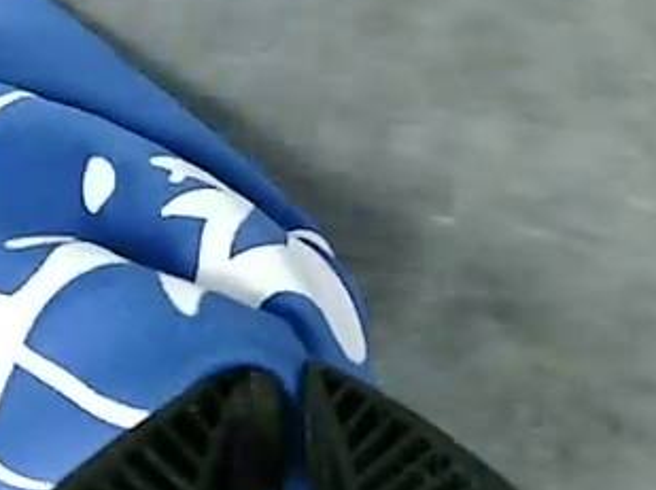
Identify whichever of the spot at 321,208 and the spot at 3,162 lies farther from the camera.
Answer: spot at 321,208
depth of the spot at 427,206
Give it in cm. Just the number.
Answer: 26.3
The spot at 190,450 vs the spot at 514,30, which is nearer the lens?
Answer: spot at 190,450
